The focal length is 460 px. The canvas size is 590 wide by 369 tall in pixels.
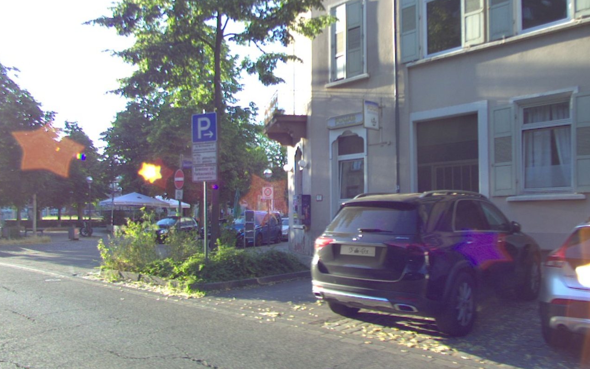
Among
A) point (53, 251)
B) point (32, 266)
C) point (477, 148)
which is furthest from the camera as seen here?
point (53, 251)

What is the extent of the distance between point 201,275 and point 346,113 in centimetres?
766

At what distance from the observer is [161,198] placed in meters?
35.1

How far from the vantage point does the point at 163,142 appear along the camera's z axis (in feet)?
104

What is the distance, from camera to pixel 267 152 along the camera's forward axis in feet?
170

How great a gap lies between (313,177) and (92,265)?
7539 mm

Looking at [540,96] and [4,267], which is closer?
[540,96]

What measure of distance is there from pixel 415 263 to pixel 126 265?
8569 mm

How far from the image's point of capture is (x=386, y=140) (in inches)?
540

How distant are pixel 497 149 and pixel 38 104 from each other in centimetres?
2197

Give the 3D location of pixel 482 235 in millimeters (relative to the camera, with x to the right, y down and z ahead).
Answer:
(2556, 676, 6136)

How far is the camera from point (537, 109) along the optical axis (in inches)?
446

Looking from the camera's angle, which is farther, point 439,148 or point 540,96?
point 439,148

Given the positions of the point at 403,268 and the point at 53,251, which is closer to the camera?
the point at 403,268

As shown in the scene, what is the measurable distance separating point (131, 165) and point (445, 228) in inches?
1354

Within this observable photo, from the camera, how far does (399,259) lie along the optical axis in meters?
5.13

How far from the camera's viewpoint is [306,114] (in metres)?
16.2

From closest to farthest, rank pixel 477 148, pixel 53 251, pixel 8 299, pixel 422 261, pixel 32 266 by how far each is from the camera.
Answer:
pixel 422 261 < pixel 8 299 < pixel 477 148 < pixel 32 266 < pixel 53 251

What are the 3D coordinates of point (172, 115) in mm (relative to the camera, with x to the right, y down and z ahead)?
(-8433, -4615, 32473)

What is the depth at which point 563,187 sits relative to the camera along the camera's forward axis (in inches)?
414

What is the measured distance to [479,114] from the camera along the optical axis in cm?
1176

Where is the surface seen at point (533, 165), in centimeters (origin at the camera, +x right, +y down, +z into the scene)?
(596, -46, 1129)

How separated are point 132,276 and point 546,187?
9.91 m
